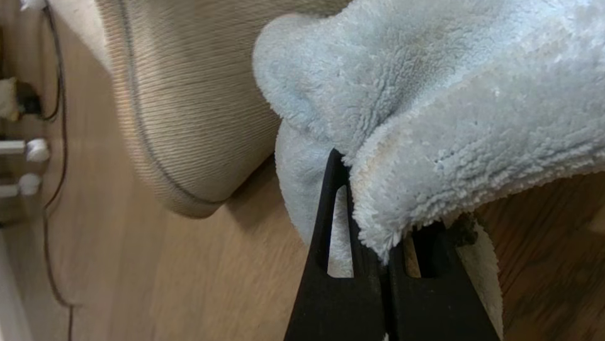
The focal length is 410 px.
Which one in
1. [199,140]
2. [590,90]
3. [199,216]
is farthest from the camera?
[199,216]

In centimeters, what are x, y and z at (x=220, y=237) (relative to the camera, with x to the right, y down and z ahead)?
(-8.6, 7.1, 44.0)

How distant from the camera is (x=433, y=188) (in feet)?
0.265

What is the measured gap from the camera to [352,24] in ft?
0.325

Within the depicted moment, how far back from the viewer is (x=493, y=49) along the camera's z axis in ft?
0.286

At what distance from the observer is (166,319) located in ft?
1.842

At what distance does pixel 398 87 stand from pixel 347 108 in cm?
1.4

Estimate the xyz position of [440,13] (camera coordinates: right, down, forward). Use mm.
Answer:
(32, -37, 91)

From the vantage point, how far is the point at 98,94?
70.8 centimetres

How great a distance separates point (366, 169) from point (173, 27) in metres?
0.202

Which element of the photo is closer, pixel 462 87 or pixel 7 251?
pixel 462 87

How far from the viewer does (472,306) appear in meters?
0.073

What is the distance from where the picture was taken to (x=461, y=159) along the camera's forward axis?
0.079 metres

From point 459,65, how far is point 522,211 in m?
0.149

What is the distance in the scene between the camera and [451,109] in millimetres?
80

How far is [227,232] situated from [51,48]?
73.8cm

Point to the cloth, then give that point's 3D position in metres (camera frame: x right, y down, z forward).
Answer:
(499, 76), at (0.039, -0.019, 0.077)

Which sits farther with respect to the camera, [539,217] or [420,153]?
[539,217]
